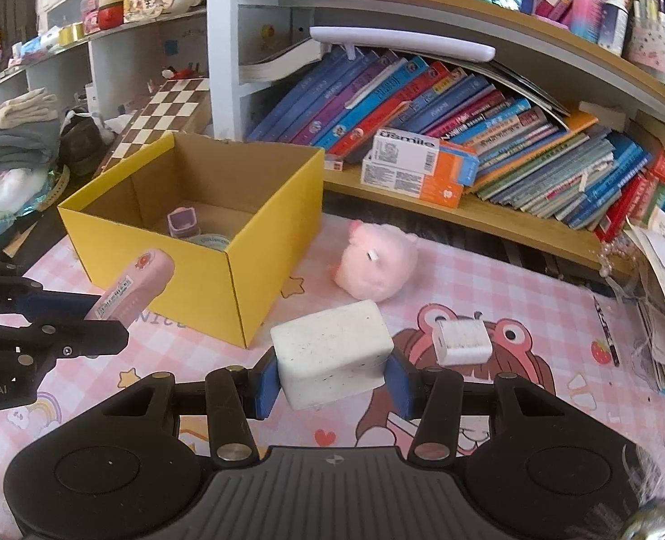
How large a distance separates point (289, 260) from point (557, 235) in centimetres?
40.2

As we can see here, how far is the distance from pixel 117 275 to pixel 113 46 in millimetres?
621

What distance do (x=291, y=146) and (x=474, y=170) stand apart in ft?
0.790

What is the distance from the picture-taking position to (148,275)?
0.159 m

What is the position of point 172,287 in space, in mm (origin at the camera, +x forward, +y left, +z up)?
(277, 143, -15)

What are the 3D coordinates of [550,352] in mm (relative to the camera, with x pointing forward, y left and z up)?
(319, -251, -94)

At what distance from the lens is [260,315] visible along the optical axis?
0.321 meters

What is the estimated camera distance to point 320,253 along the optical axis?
0.416 meters

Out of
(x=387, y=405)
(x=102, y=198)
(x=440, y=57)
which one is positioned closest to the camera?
(x=387, y=405)

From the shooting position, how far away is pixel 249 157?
412 millimetres

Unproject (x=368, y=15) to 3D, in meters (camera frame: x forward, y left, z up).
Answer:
(0.503, -0.068, 0.486)

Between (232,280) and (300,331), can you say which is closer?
(300,331)

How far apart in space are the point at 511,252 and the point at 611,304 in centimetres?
22.2

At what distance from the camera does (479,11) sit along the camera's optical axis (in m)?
0.269

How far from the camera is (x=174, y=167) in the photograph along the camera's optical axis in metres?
0.449

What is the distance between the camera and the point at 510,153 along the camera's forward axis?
42.4 cm

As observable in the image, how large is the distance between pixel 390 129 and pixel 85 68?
0.979 meters

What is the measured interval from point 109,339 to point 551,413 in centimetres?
18.2

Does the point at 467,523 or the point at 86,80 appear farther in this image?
the point at 86,80

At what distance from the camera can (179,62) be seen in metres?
0.681

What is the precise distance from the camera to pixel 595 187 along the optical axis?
0.400 meters

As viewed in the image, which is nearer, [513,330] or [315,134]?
[513,330]

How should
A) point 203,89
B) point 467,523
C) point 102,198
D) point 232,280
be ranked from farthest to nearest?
point 203,89, point 102,198, point 232,280, point 467,523
